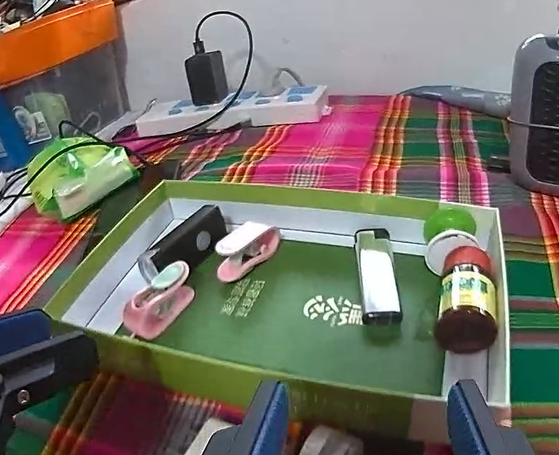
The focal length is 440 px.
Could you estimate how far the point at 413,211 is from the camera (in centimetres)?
26.2

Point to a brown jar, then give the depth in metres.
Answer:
[467,301], 0.185 metres

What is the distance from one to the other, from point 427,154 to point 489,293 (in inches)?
8.97

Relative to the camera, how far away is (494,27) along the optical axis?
0.469 m

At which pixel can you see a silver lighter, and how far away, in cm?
(378, 279), 23.6 cm

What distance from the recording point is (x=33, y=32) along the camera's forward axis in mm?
495

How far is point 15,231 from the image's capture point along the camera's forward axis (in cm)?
41.6

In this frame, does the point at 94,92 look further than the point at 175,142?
Yes

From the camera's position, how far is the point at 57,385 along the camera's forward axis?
125mm

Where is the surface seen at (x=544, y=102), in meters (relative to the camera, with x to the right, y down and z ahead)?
(0.185, -0.097, 0.265)

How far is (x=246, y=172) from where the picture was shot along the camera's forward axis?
1.305 ft

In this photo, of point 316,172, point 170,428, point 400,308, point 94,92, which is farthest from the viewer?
point 94,92

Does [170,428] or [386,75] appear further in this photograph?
[386,75]

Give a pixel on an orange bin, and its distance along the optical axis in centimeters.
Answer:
(41, 39), 50.7 centimeters

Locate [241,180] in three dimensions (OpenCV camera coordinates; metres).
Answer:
(-0.035, -0.043, 0.393)

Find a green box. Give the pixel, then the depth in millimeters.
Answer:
(132, 237), 293 millimeters

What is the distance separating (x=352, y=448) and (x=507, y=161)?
30.2cm

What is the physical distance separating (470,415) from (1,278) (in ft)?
1.314

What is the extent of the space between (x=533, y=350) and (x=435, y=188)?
172mm

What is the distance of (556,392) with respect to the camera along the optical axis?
0.165 meters

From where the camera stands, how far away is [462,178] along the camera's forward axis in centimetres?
33.0
